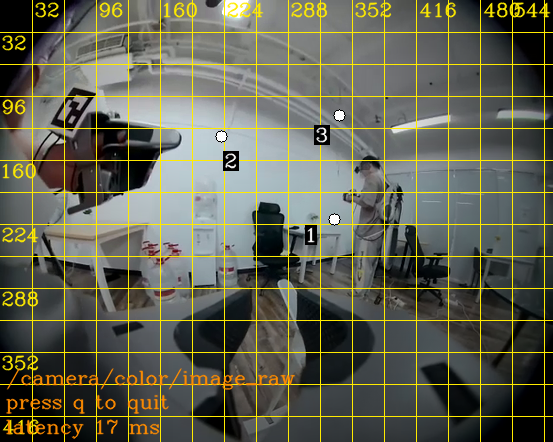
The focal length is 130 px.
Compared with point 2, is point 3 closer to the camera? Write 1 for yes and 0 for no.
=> 0
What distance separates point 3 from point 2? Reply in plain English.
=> roughly 2.7 m
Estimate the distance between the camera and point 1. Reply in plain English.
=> Its depth is about 2.8 m.
